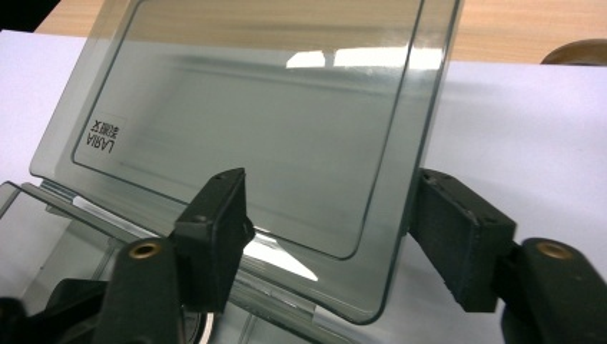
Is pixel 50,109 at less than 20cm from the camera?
no
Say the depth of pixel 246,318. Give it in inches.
Around 5.2in.
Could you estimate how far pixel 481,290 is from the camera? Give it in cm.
That's 7.0cm.
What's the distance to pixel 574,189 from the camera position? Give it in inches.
Around 4.5in.
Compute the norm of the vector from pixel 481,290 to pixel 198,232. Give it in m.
Around 0.064m.
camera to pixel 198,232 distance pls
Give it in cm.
It's roughly 6.6cm from the lens.
